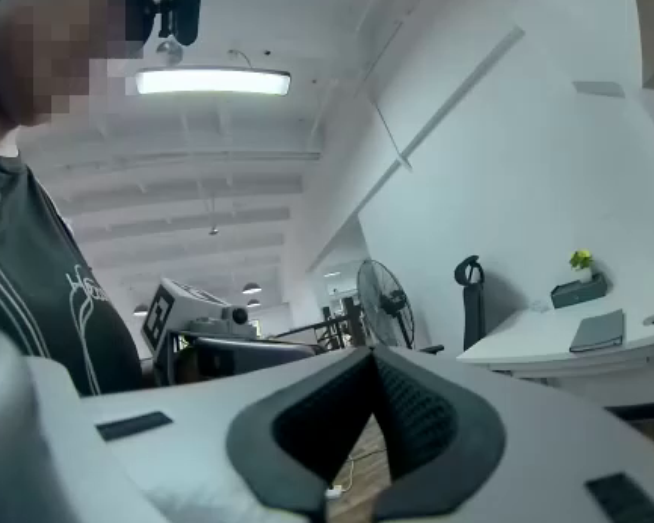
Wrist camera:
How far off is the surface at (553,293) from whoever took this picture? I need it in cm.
72.9 centimetres
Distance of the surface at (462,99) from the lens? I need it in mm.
1029 millimetres
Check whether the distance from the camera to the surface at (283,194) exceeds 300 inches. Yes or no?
No
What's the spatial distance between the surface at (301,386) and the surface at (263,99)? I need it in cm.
295.8 centimetres
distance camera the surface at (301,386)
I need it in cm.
8.4 centimetres
